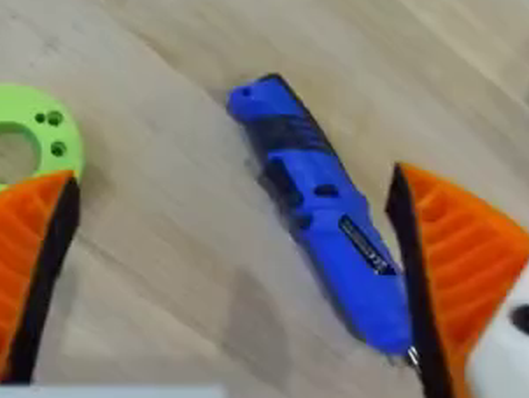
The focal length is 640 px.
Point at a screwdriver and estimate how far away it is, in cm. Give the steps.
Pixel: (326, 214)
Endpoints: (252, 82), (405, 351)
Size in pixels = √((405 - 252)² + (351 - 82)²) = 309 px
Real size ≈ 20.3 cm
Distance from the camera = focal length × real size / size in pixels = 640 × 20.3 / 309 = 42.0 cm
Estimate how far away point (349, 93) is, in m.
0.496
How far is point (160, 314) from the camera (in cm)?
40.2
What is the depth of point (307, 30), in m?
0.499
